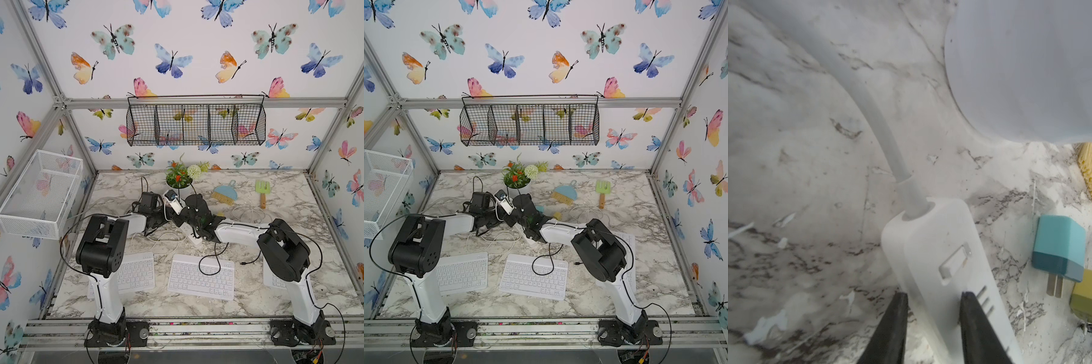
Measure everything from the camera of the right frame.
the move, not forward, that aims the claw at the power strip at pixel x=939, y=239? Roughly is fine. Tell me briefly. 0cm to the right and 3cm up, roughly.
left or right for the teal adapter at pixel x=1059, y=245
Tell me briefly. Right, judging by the image.
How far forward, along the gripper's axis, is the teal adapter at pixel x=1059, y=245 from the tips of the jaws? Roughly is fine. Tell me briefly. 6cm forward.
